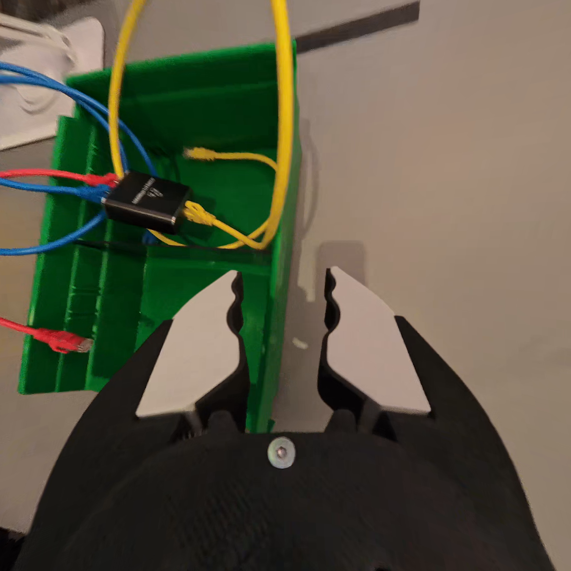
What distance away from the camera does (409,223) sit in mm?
234

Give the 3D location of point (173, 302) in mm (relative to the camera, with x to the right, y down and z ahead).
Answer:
(-133, 20, 285)

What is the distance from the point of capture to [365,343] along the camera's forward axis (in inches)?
3.22

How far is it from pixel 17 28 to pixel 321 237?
1.428 feet

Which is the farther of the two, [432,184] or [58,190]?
[432,184]

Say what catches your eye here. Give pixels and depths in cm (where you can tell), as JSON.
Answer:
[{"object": "switch", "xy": [147, 202], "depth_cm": 20.5}, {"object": "yellow cord", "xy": [284, 123]}, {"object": "green bin", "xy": [278, 309]}]

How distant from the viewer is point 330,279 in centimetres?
11.9

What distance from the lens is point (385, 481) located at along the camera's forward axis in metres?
0.046

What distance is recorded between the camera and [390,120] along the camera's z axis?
0.246 m

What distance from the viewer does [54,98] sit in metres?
0.352

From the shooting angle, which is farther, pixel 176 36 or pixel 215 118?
pixel 176 36

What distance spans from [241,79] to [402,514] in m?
0.259

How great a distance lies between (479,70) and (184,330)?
345mm

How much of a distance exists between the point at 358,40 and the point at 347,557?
38.5cm

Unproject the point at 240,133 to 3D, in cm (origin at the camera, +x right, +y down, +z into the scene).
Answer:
(-4.7, -15.7, 24.6)

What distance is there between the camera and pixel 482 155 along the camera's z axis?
22.4 centimetres

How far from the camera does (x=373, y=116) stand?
250 millimetres

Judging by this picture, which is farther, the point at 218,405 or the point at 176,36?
the point at 176,36
